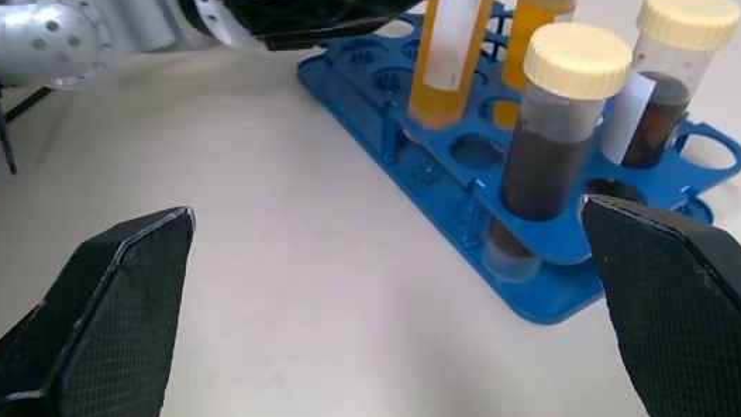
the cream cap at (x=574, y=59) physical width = 3 cm.
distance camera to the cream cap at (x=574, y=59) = 18 cm.
